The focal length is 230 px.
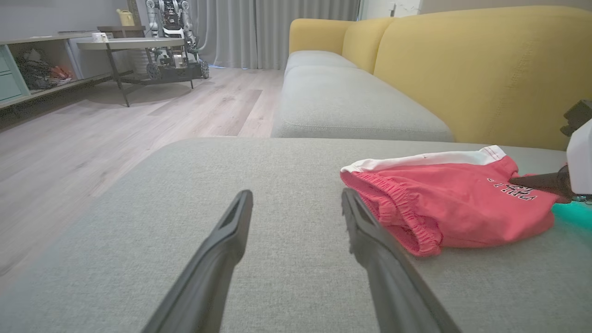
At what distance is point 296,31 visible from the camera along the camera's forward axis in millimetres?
2671

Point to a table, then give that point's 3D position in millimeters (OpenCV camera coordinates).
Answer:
(130,44), at (-1254, -892, 1672)

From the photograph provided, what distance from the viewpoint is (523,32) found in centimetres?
53.7

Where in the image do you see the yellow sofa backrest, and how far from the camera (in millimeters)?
(462, 70), 720 millimeters

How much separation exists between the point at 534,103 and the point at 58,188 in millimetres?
1736

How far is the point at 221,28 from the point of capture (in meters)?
3.46

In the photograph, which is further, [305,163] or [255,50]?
[255,50]

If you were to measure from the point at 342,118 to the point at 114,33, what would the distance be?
2860mm

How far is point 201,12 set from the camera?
11.000 ft

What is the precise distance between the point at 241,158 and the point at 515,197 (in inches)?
15.75

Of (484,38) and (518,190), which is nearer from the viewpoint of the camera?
(518,190)

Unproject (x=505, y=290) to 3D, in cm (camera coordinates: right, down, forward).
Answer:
(20.1, 12.3, 20.5)

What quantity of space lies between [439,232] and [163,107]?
2.09 meters

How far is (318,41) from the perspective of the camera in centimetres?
266.4

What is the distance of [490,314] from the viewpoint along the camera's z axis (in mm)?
189

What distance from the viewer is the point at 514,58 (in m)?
0.56

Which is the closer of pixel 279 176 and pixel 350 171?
pixel 350 171

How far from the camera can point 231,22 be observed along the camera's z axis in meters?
3.43

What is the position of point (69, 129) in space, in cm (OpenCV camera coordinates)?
(-149.6, -20.9, 144.1)
